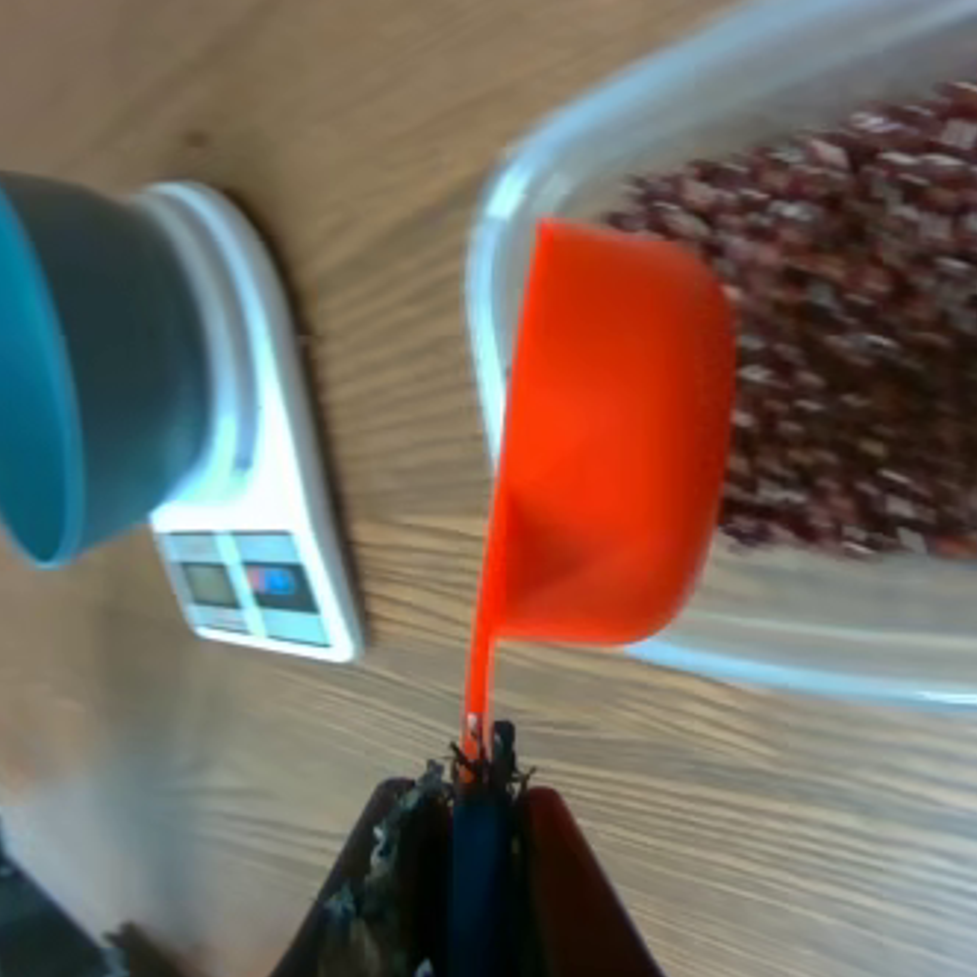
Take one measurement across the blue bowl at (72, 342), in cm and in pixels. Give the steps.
Real size ~ 13.8 cm
Edges: (38, 178), (110, 536)
Size in the image = sqrt((110 - 38)**2 + (536 - 178)**2) = 365 px
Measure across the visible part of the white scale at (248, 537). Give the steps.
Real size ~ 21.6 cm
Edges: (168, 183), (272, 648)
Size in the image = sqrt((272 - 168)**2 + (648 - 183)**2) = 476 px
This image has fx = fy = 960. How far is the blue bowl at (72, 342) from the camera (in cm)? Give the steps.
Distance = focal length * real size / size in the image = 960 * 13.8 / 365 = 36.3 cm
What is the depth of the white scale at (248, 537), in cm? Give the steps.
Distance = focal length * real size / size in the image = 960 * 21.6 / 476 = 43.6 cm
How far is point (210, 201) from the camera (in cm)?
40.1
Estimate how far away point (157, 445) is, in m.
0.373
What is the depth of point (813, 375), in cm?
20.4
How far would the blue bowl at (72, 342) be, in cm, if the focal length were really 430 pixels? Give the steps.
Distance = focal length * real size / size in the image = 430 * 13.8 / 365 = 16.3 cm
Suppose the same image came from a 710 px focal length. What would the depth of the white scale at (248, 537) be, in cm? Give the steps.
Distance = focal length * real size / size in the image = 710 * 21.6 / 476 = 32.2 cm
